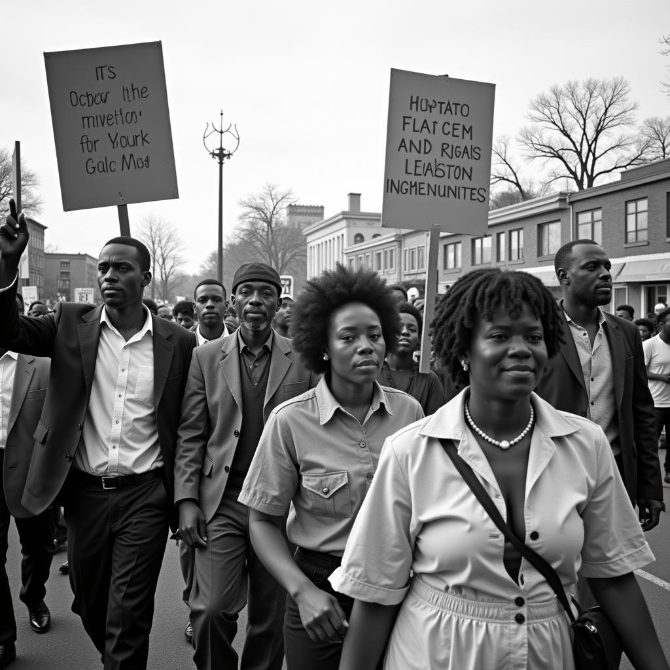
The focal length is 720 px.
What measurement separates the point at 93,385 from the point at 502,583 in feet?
8.95

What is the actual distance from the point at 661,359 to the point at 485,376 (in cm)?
857

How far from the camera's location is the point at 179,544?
583 centimetres

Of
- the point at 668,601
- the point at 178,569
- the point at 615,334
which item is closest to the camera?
the point at 615,334

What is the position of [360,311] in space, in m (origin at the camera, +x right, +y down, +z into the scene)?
(0.11, -0.10, 3.14)

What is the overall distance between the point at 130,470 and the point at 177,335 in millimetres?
823

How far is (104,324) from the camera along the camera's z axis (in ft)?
13.3

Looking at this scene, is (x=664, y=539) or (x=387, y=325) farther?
(x=664, y=539)

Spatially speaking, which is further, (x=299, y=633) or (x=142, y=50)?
(x=142, y=50)

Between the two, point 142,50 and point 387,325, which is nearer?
point 387,325

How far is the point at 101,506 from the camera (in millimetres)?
3787

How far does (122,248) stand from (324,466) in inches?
76.6

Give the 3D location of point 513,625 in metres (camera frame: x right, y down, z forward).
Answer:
(0.47, 0.76, 1.90)

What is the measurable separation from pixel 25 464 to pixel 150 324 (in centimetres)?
124

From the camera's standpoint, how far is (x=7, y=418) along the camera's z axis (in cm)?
477

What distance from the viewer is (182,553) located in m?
5.20

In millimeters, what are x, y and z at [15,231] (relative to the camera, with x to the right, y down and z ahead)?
(-1540, -500, 3484)

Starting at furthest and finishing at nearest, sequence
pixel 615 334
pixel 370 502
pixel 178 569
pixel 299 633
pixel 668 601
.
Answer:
pixel 178 569, pixel 668 601, pixel 615 334, pixel 299 633, pixel 370 502

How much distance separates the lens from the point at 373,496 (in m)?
2.06

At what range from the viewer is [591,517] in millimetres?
2057

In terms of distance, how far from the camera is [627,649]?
199 centimetres

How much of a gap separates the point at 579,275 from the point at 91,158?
3215 mm

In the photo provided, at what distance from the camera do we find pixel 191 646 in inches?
183
